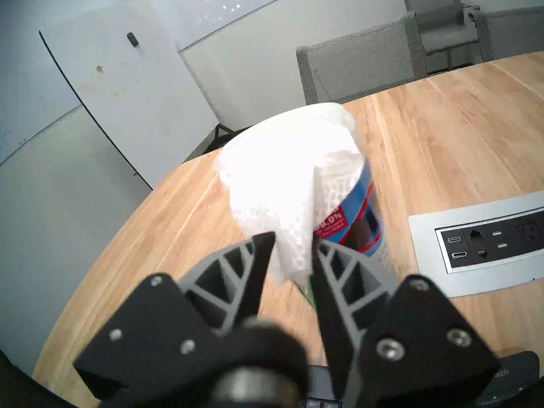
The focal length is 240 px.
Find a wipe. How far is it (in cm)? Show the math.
Position in the image: (290, 168)
Endpoints: (235, 221), (361, 173)
Size in pixels = sqrt((361 - 235)^2 + (221 - 173)^2) = 135 px
Physical size ≈ 7.6 cm
Distance from the camera = focal length * physical size / size in pixels = 240 * 7.6 / 135 = 13.5 cm
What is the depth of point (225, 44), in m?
2.29
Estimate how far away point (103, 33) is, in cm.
155.8
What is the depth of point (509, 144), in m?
0.34
